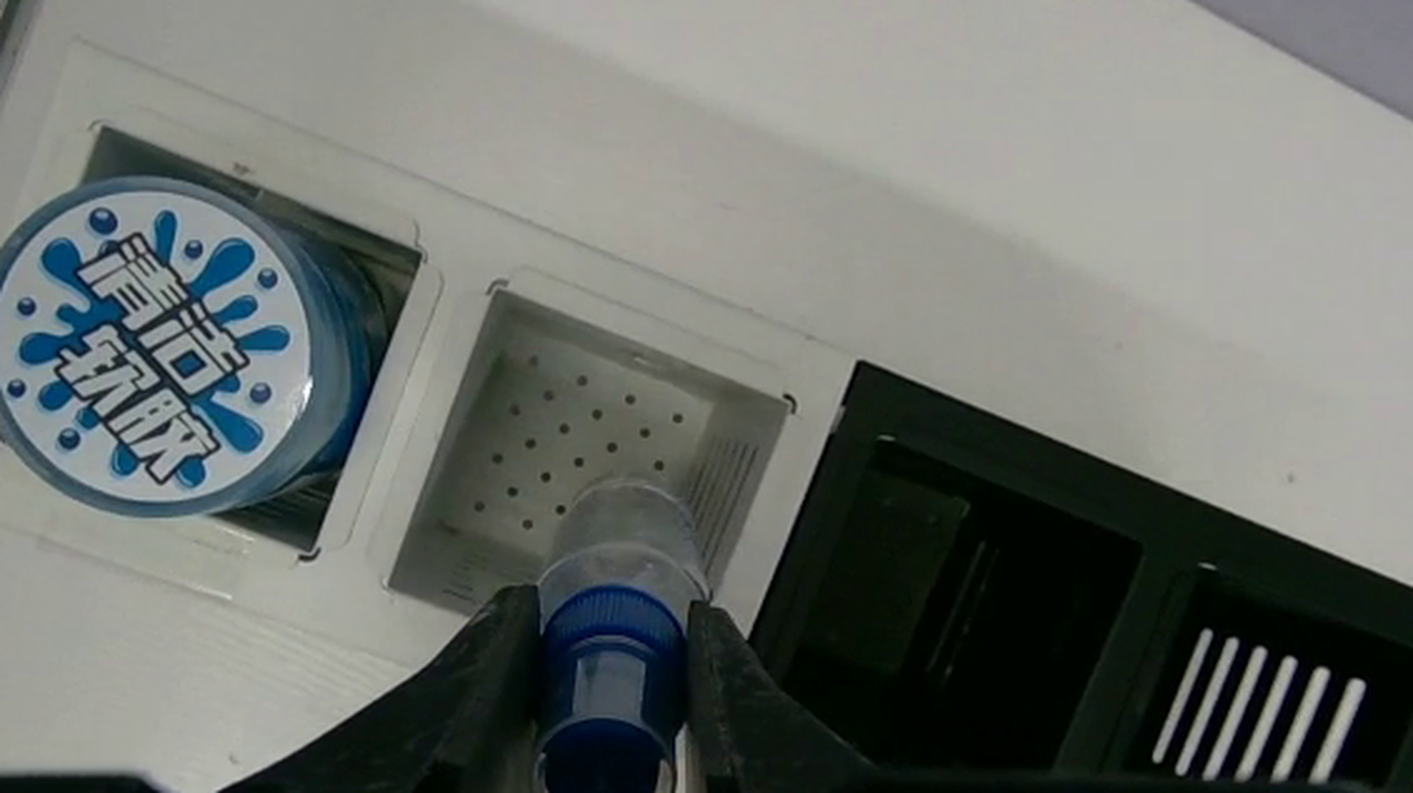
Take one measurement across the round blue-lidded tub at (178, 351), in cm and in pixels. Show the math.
Real size ≈ 6.3 cm
Edges: (111, 512), (228, 198)
Size in pixels = √((228 − 111)² + (512 − 198)²) = 335 px
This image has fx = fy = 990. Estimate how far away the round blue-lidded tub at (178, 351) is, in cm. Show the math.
Distance from the camera = focal length × real size / size in pixels = 990 × 6.3 / 335 = 18.6 cm
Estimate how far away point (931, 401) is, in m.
0.237
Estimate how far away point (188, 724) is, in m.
0.352
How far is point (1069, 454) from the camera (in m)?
0.242
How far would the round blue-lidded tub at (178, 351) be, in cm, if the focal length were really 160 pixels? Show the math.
Distance from the camera = focal length × real size / size in pixels = 160 × 6.3 / 335 = 3.0 cm
